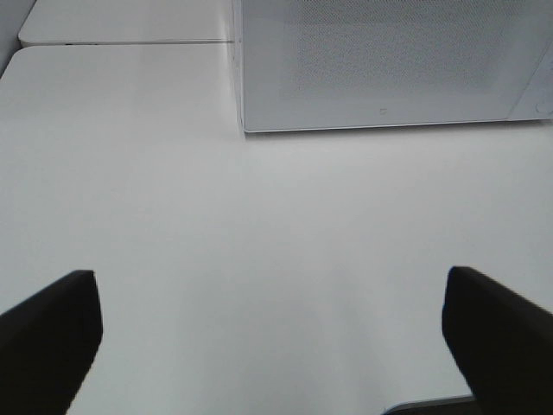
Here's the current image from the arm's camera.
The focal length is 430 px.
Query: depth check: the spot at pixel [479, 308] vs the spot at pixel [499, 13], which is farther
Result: The spot at pixel [499, 13]
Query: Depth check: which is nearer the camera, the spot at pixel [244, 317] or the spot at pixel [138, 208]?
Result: The spot at pixel [244, 317]
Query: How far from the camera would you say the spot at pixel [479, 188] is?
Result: Roughly 472 millimeters
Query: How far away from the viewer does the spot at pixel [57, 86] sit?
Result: Roughly 585 millimeters
